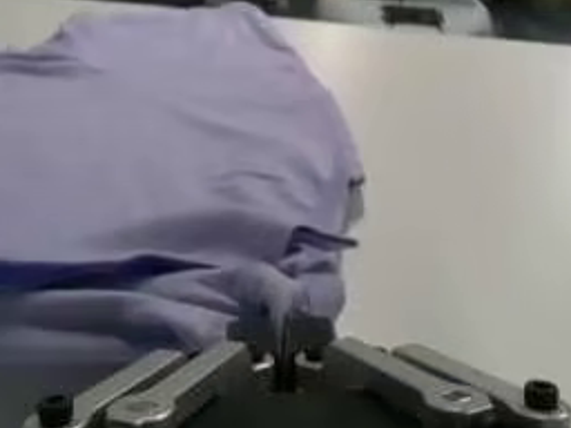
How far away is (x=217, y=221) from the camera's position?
29.5 cm

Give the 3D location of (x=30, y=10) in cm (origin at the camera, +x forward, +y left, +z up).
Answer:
(58.1, 20.0, 16.0)

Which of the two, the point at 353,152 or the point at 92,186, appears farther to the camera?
the point at 353,152

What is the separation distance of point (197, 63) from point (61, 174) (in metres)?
0.145

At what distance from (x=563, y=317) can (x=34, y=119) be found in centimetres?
27.3

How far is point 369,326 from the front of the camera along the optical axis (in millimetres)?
297

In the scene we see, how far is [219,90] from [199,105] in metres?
0.026

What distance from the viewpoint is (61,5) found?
59.4cm

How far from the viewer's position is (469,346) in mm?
289

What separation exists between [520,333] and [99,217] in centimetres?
17.8

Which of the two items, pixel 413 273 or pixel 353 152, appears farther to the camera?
pixel 353 152

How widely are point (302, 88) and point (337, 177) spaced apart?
10.0cm

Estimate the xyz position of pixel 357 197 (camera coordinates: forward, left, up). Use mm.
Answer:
(376, -37, 9)

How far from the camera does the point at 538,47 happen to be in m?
0.561

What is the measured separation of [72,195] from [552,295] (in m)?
0.212

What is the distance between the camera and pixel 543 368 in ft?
0.916

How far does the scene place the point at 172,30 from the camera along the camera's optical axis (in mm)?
496

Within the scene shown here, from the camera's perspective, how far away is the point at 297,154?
36.4 cm

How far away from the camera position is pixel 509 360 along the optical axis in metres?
0.283

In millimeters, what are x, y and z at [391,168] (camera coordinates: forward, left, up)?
(402, -58, 25)
